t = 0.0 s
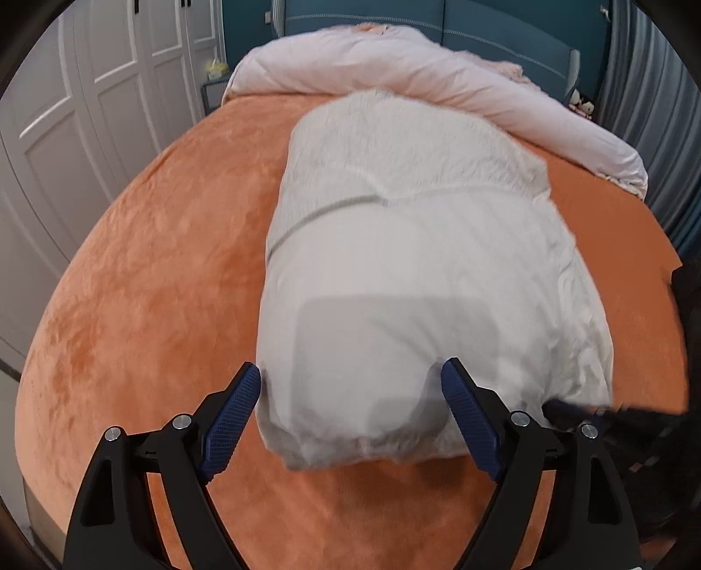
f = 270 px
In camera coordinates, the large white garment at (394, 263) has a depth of 119mm.
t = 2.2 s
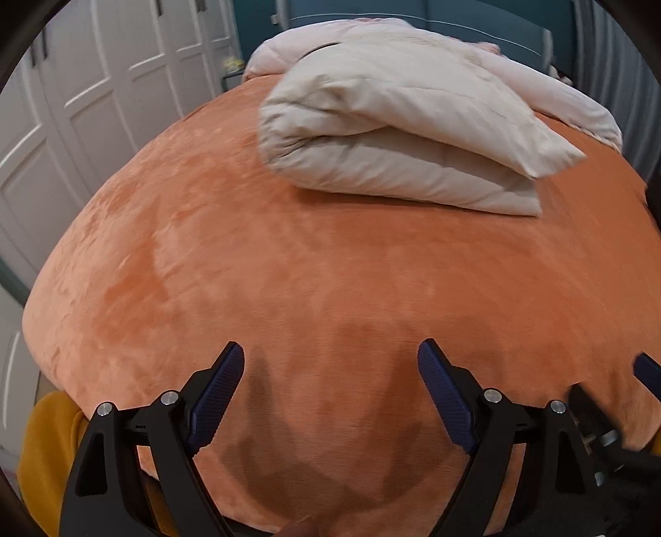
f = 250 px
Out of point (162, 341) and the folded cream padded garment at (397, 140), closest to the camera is point (162, 341).
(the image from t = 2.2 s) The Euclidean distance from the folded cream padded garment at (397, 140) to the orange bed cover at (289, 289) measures 129mm.
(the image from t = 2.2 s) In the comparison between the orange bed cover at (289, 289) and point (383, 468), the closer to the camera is point (383, 468).
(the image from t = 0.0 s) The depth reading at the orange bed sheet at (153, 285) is 247mm.
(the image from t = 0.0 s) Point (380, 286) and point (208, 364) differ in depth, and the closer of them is point (380, 286).
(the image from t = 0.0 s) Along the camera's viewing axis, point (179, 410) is 180mm out.
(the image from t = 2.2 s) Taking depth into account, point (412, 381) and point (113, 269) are 262mm apart.
